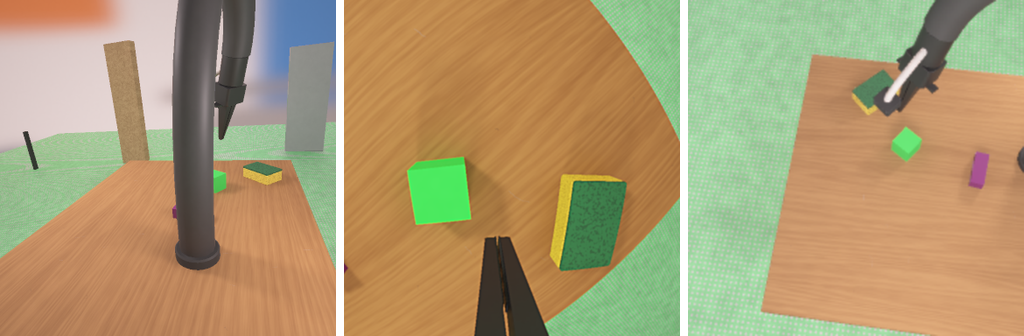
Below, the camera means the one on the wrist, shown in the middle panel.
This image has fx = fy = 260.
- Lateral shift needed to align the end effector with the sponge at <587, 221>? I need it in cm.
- 10.7 cm to the right
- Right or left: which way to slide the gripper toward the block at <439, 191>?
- left
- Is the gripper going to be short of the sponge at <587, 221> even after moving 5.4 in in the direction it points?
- no
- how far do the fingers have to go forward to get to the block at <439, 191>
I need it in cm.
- ~9.4 cm
